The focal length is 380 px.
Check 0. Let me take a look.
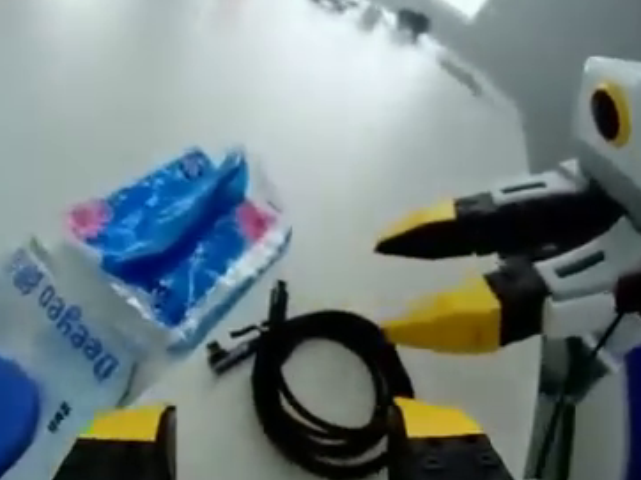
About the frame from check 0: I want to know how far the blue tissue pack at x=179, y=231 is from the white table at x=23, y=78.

26.5cm.

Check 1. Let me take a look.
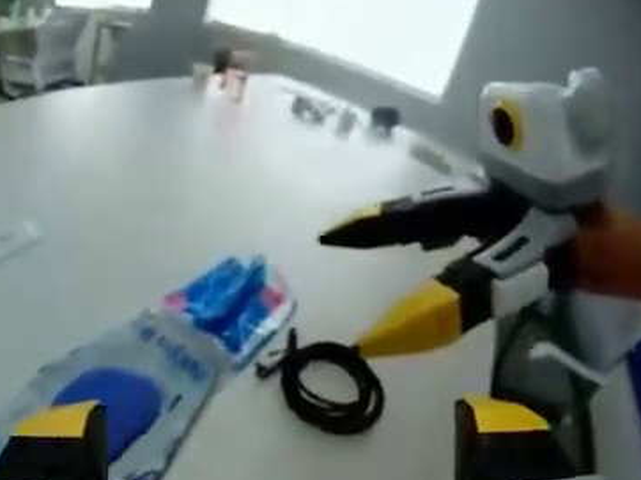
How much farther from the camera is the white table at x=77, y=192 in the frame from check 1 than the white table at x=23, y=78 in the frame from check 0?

21.8cm.

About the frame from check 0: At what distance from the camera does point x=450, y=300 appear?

14.4cm.

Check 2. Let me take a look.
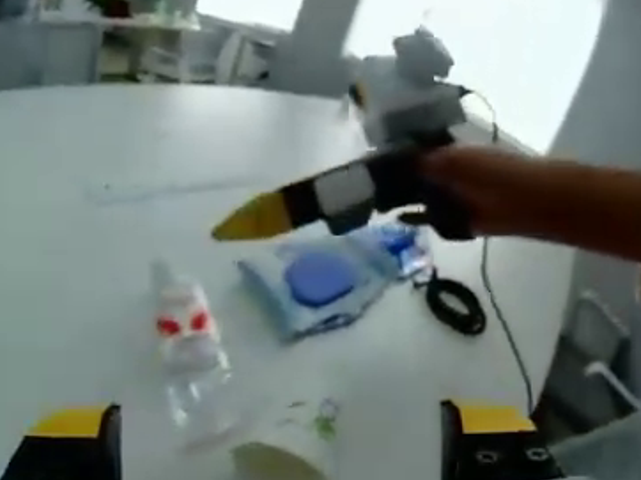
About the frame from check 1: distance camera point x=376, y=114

145.9cm.

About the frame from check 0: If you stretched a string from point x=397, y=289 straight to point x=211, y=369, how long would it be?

16.7cm.

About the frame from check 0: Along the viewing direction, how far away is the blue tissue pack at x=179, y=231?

21.4cm.

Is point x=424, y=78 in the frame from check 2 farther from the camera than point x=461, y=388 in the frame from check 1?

No.

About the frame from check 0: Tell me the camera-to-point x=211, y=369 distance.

19.4cm.

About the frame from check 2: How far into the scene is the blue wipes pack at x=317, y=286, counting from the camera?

44.7cm.

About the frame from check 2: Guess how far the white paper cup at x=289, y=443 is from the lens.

21.1cm.

